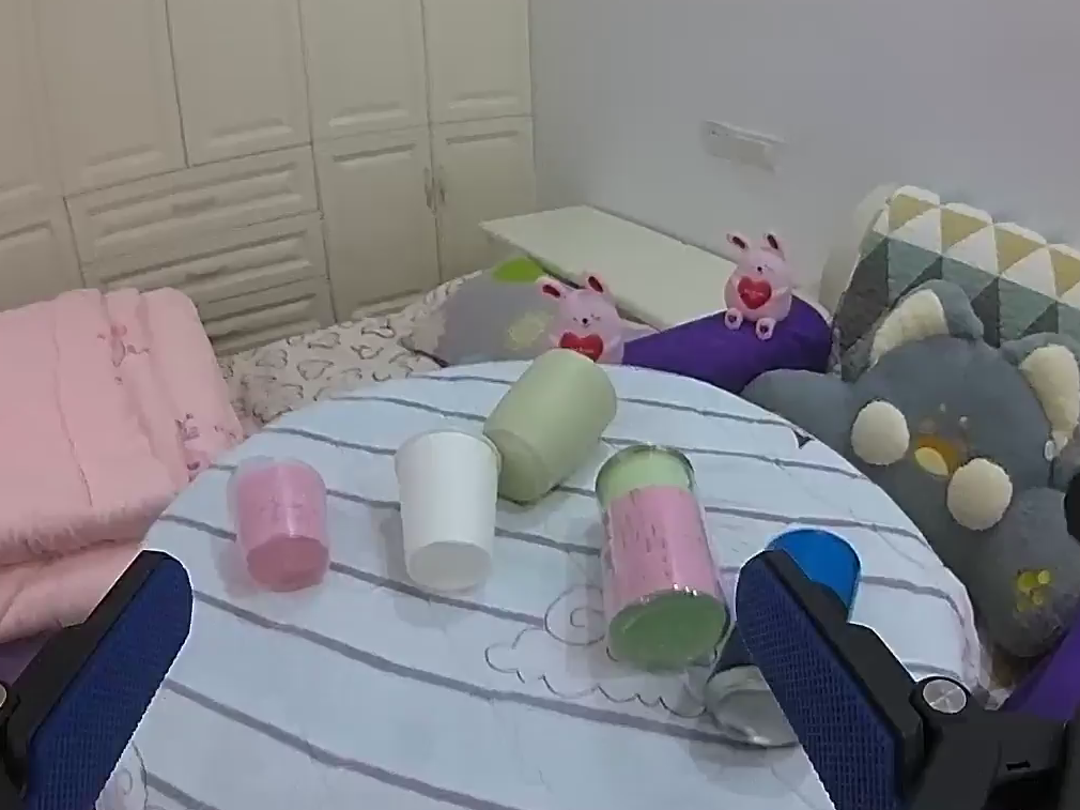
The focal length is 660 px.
If something is placed just left of the pale green cup at <548, 422> in the picture, is it on the side of the pale green cup at <548, 422> that faces the pink cup at <280, 494>?
Answer: Yes
Suppose a hand passes sideways just in front of the lens, blocking the grey plush toy at <969, 431> later than the pale green cup at <548, 422>. From which side, left or right, did it enter?
Answer: Left
In Hebrew reading order, which of the grey plush toy at <969, 431> or the white paper cup at <447, 471> would be read last?
Answer: The white paper cup
From the point of view of a person staring straight into this camera, is the pink cup at <280, 494> toward their right or left?
Answer: Right
